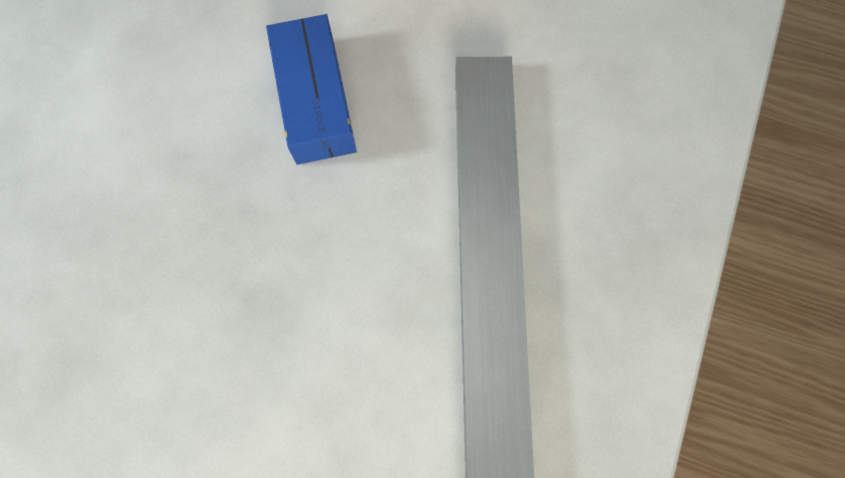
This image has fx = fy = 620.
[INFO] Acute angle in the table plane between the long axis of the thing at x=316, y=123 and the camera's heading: 13°
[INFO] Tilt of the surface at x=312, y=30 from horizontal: 0°
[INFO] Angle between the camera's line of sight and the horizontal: 75°
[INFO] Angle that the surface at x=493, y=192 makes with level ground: 0°
